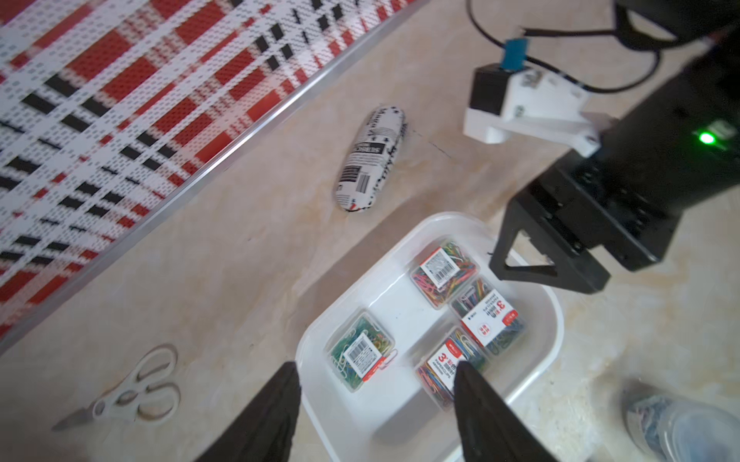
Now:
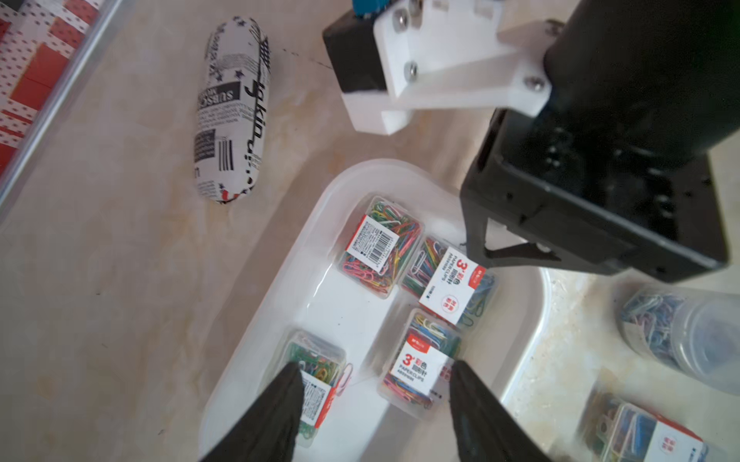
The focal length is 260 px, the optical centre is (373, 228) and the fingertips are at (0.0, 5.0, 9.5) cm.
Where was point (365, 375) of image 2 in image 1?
[405, 362]
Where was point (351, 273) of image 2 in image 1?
[417, 283]
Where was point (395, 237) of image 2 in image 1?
[456, 268]
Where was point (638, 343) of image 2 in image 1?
[636, 431]
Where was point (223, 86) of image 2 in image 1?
[374, 144]
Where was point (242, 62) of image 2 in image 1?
[390, 134]
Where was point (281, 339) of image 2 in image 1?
[354, 312]
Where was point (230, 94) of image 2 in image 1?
[377, 149]
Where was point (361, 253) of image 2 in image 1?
[430, 271]
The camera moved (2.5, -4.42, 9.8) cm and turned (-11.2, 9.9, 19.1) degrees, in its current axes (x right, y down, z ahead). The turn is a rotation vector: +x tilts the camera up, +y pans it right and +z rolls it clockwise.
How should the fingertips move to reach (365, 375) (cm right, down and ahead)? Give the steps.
In image 1: (405, 362)
Lens distortion: small
With the camera's turn undone = (405, 362) rotated by (11.2, -9.9, -19.1) degrees = (390, 293)
Parallax in y = 293 - 375 = -82 px
Pixels from centre = 293 - 228 = 65 px
Depth = (focal length * move down - pixels from centre * move ahead) / parallax = (260 * (-4.42) - 65 * 9.8) / (-82) = (-1149.2 - 637) / (-82) = -1786.2 / (-82) = 21.8 cm
Right of the camera: about -0.7 cm
Down from the camera: about 11.6 cm
From the fingertips = (right, down, depth) - fingertips = (-0.7, 11.6, 21.8) - (0.0, 5.0, 9.5) = (-0.7, 6.6, 12.3) cm
Would closing now pinch that exact spot? no
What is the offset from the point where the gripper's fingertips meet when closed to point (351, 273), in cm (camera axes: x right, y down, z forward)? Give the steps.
In image 1: (417, 283)
Lens distortion: small
With the camera's turn undone = (417, 283) rotated by (11.2, -9.9, -19.1) degrees = (379, 222)
Parallax in y = 222 - 273 = -51 px
Pixels from centre = 222 - 228 = -6 px
Depth = (focal length * move down - pixels from centre * move ahead) / parallax = (260 * (-4.42) - (-6) * 9.8) / (-51) = (-1149.2 - (-58.8)) / (-51) = -1090.4 / (-51) = 21.4 cm
Right of the camera: about -1.9 cm
Down from the camera: about 3.5 cm
From the fingertips = (right, down, depth) - fingertips = (-1.9, 3.5, 21.4) - (0.0, 5.0, 9.5) = (-1.9, -1.5, 11.9) cm
Would closing now pinch that exact spot? no
